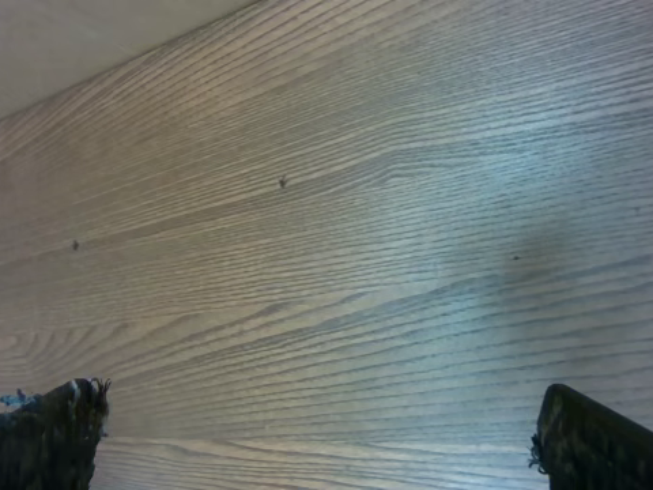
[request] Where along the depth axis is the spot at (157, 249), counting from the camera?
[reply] ~431 millimetres
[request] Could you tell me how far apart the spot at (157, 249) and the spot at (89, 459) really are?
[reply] ~359 millimetres
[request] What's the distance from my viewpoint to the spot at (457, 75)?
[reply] ~311 millimetres
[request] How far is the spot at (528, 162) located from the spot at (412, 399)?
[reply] ~191 millimetres
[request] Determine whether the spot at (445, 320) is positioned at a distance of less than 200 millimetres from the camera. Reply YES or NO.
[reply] NO
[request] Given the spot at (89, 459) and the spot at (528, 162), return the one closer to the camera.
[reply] the spot at (89, 459)
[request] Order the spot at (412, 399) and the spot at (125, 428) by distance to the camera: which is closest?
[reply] the spot at (412, 399)
